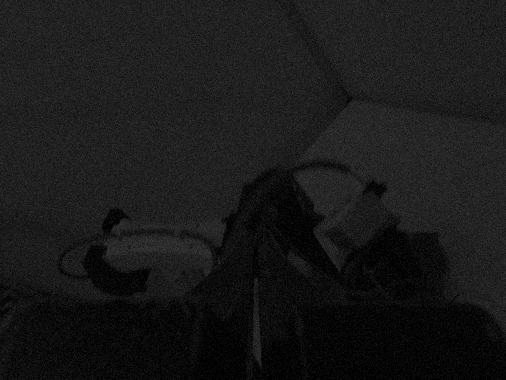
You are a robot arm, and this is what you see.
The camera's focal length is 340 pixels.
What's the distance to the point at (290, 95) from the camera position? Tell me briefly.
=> The depth is 1025 mm.
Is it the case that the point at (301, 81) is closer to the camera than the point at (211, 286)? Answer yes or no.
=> no
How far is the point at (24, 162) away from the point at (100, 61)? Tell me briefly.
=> The distance is about 290 mm.
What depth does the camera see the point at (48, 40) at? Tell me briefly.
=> Its depth is about 735 mm.
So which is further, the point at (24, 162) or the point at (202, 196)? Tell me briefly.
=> The point at (202, 196), I'd say.
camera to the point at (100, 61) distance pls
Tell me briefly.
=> Maybe 788 mm.
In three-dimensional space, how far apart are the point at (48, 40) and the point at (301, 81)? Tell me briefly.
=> About 651 mm apart.
